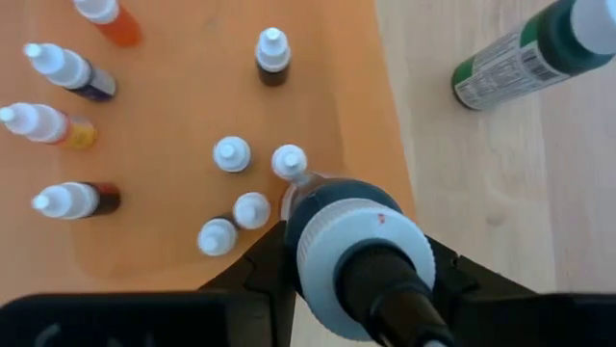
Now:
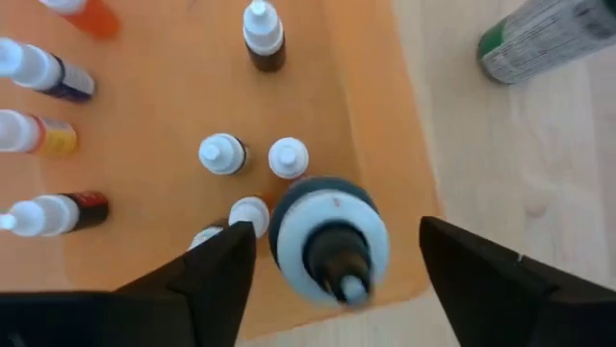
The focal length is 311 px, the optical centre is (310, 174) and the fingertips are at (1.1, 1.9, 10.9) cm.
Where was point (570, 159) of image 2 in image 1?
[525, 177]
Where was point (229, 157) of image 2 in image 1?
[240, 158]
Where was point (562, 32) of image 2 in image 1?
[515, 72]
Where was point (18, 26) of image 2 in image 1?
[61, 33]
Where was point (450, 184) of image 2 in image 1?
[425, 192]
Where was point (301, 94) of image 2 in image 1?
[300, 107]
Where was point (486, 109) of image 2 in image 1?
[457, 130]
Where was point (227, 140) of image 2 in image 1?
[240, 143]
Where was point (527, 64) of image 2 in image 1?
[490, 95]
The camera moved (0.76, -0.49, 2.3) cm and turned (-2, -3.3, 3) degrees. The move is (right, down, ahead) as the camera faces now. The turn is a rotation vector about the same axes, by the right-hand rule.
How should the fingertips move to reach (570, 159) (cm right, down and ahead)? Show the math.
Match in image 1: (525, 177)
Lens distortion: small
Corrected for the turn = (525, 177) rotated by (2, 3.3, -3) degrees = (552, 154)
Parallax in x = 552 - 570 = -18 px
Pixels from centre = 552 - 310 = 242 px
Depth = (focal length · move right - pixels from centre · move ahead) / parallax = (311 · 0.76 - 242 · 2.3) / (-18) = (236.36 - 556.6) / (-18) = -320.24 / (-18) = 17.8 cm
Right of the camera ≈ 15.2 cm
Down from the camera ≈ -0.9 cm
From the fingertips = (right, down, depth) - fingertips = (15.2, -0.9, 17.8) - (1.1, 1.9, 10.9) = (14.1, -2.8, 6.9) cm
Between the fingers? no
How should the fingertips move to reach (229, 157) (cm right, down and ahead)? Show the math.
Match in image 1: (240, 158)
Lens distortion: small
Corrected for the turn = (240, 158) rotated by (2, 3.3, -3) degrees = (257, 151)
Parallax in x = 257 - 229 = 28 px
Pixels from centre = 257 - 310 = -53 px
Depth = (focal length · move right - pixels from centre · move ahead) / parallax = (311 · 0.76 - (-53) · 2.3) / 28 = (236.36 - (-121.9)) / 28 = 358.26 / 28 = 12.8 cm
Right of the camera = (x - centre x) · depth / focal length = (229 - 310) · 12.8 / 311 = -3.3 cm
Down from the camera = (y - centre y) · depth / focal length = (157 - 174) · 12.8 / 311 = -0.7 cm
From the fingertips = (right, down, depth) - fingertips = (-3.3, -0.7, 12.8) - (1.1, 1.9, 10.9) = (-4.4, -2.6, 1.9) cm
Between the fingers? no
